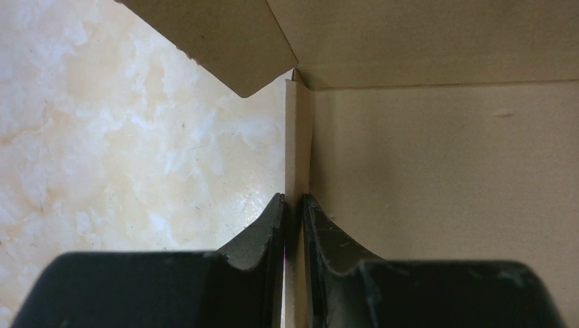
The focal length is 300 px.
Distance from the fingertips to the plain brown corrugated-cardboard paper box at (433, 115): 80mm.
